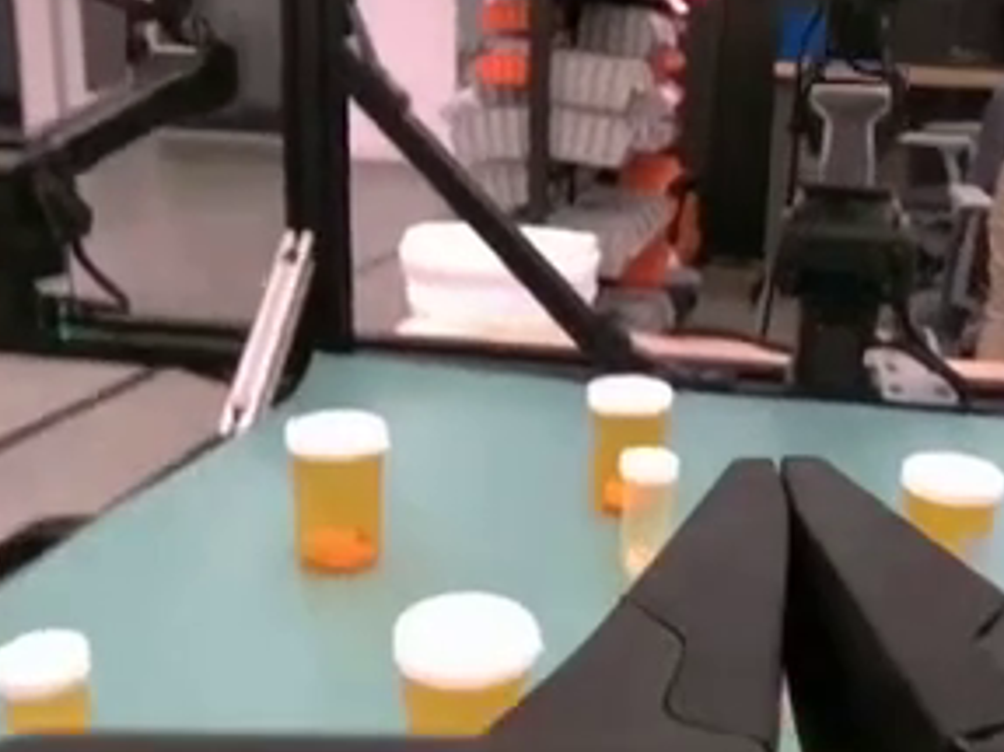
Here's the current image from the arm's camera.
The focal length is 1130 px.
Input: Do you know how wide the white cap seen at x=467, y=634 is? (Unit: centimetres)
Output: 4.5cm
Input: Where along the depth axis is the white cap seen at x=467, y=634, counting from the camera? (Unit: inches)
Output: 14.0in
